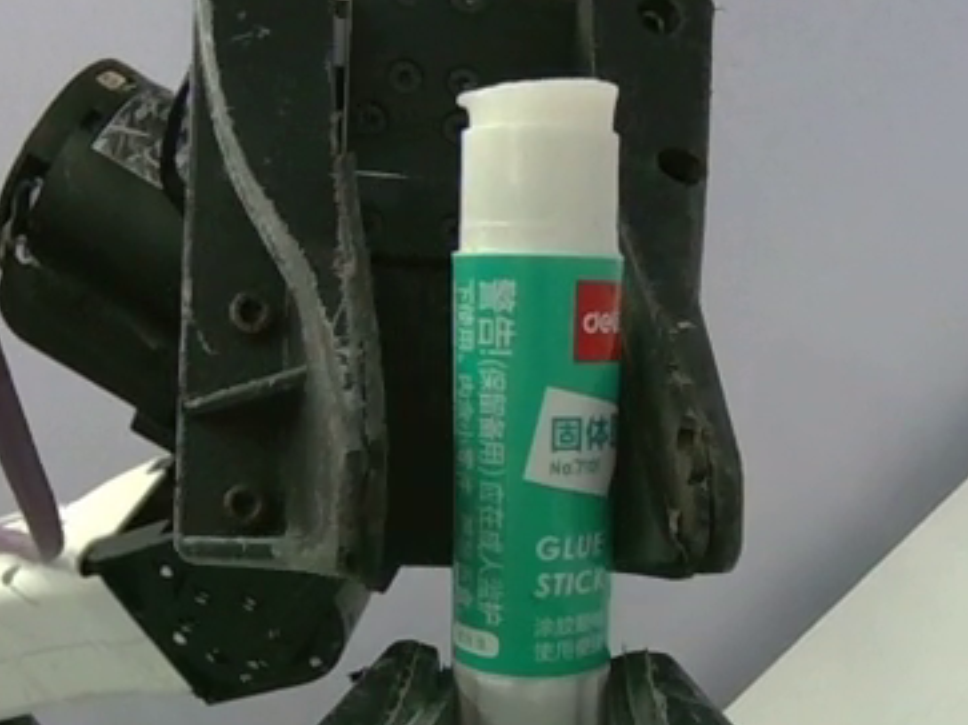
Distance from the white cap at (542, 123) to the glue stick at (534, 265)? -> 0.014m
